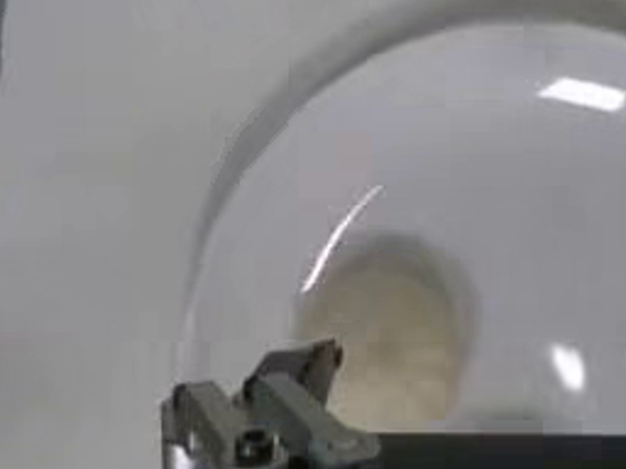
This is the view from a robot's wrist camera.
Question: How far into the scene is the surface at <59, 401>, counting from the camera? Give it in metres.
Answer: It's about 0.420 metres away.

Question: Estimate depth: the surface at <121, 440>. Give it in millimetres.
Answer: 418 millimetres.

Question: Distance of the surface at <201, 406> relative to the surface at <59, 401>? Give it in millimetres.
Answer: Somewhere around 268 millimetres.

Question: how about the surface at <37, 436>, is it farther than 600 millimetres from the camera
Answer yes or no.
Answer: No.

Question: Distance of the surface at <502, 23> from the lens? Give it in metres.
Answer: Looks like 0.352 metres.

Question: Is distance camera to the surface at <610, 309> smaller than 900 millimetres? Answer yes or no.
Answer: Yes.

